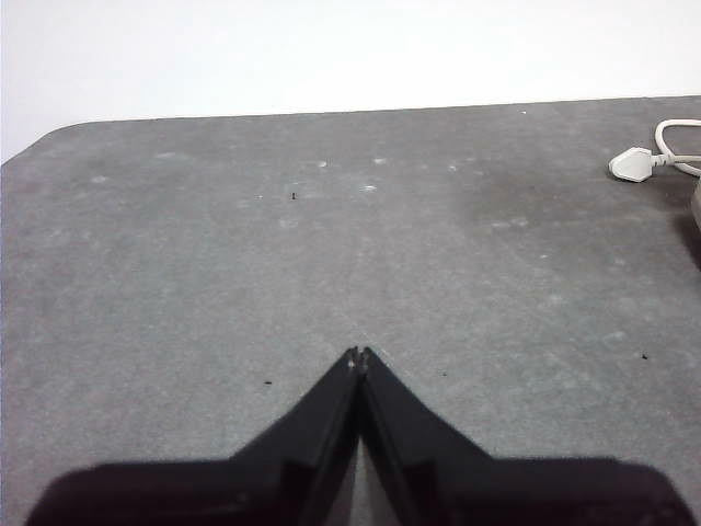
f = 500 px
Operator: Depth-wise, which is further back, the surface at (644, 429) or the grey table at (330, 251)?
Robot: The grey table at (330, 251)
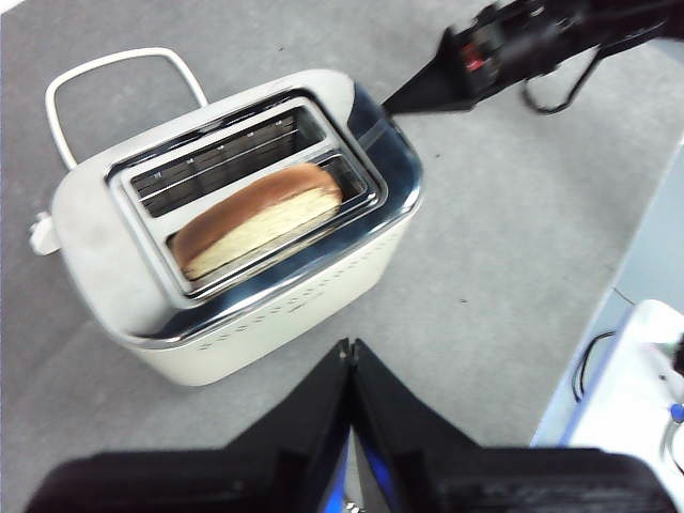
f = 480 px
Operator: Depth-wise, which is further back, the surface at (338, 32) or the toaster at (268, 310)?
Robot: The surface at (338, 32)
